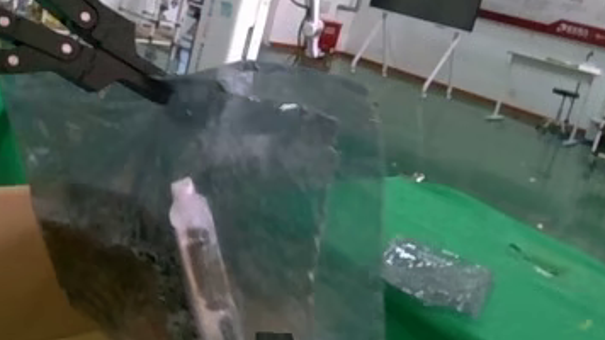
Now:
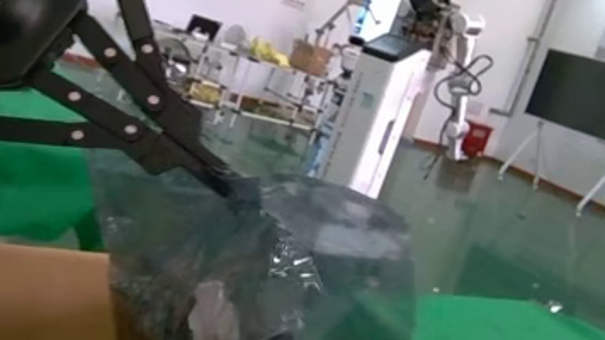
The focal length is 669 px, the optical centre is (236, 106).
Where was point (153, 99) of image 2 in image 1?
[85, 16]
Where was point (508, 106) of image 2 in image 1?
[354, 1]
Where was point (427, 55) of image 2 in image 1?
out of view
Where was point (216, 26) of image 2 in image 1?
out of view
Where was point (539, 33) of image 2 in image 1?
out of view
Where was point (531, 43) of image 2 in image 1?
out of view
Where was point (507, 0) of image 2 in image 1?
out of view
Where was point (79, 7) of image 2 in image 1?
out of view
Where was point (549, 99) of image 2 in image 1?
out of view
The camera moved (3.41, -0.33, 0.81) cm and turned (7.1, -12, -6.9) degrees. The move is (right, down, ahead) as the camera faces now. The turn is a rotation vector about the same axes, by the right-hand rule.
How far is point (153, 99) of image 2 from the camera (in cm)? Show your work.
Same point in image 1: (85, 16)
Lens distortion: small
Corrected for the turn = (85, 16) rotated by (-7.1, 12, 6.9) degrees = (235, 92)
Shift in x = 235 − 153 = 82 px
Pixels from centre = 235 − 236 = -1 px
Depth = (focal length × move right − pixels from centre × move ahead) / shift = (669 × 3.41 − (-1) × 0.81) / 82 = (2281.29 − (-0.81)) / 82 = 2282.1 / 82 = 27.8 cm
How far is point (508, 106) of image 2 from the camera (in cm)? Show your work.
Same point in image 1: (354, 1)
Lens distortion: small
Corrected for the turn = (354, 1) rotated by (-7.1, 12, 6.9) degrees = (512, 105)
Shift in x = 512 − 508 = 4 px, too small to triangulate
Depth ≈ 763.6 cm
